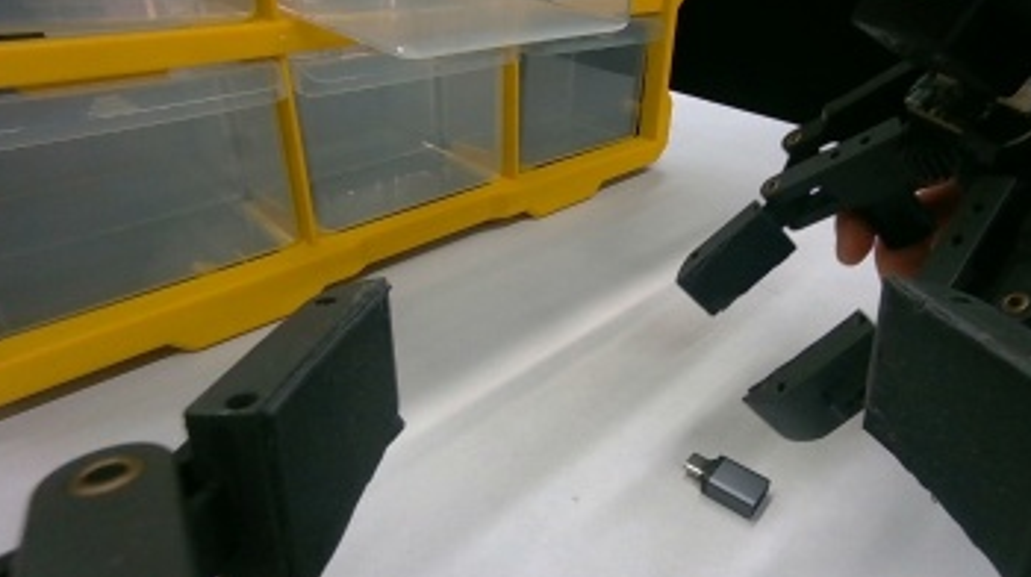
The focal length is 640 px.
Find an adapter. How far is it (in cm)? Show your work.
Location: (726, 484)
Endpoints: (687, 459), (764, 503)
Size in pixels = √((764 - 687)² + (503 - 459)²) = 89 px
Actual size ≈ 2.8 cm
Depth = focal length × actual size / size in pixels = 640 × 2.8 / 89 = 20.1 cm
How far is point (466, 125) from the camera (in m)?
0.335
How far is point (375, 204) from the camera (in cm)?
31.2
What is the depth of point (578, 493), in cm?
21.0
